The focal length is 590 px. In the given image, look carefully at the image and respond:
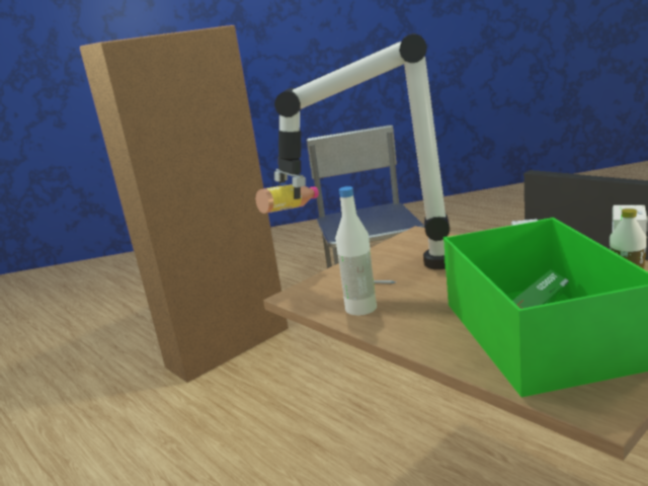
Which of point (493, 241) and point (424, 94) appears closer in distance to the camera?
point (493, 241)

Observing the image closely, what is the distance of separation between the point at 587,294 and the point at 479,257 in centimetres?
23.8

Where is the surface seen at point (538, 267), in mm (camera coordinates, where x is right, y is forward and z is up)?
(501, 1376, -58)

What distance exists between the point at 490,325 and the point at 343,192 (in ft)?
1.413

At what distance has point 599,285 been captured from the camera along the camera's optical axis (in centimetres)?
118.9

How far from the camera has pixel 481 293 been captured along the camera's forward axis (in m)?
1.135

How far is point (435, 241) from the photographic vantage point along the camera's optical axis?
1.562 m

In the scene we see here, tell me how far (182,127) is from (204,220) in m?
0.387

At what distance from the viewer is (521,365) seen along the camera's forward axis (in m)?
1.004

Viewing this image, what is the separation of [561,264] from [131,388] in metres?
1.913

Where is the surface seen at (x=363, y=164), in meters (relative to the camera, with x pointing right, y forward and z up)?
(0.195, 2.870, 0.383)

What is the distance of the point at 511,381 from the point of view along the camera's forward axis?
1.057 m

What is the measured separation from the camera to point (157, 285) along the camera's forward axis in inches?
94.17

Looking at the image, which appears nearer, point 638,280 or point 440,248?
point 638,280

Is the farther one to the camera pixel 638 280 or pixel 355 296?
pixel 355 296

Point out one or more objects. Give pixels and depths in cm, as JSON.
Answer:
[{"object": "bottle", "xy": [282, 197], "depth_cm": 154.8}]

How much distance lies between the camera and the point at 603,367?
1029mm

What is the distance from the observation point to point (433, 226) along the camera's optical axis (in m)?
1.536
